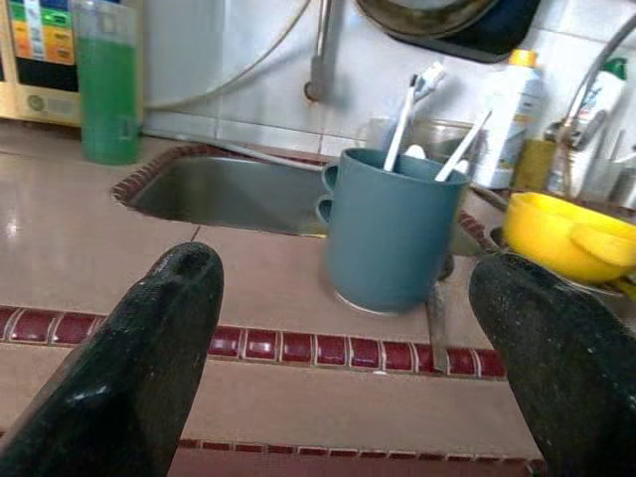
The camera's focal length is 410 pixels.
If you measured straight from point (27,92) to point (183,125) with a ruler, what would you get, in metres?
~0.238 metres
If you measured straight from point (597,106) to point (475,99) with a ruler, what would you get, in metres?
~0.209 metres
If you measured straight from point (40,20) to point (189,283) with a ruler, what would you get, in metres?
~0.567 metres
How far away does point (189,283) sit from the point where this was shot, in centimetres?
~8.0 centimetres
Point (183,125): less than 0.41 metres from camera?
no
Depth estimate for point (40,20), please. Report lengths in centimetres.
~47.6 centimetres
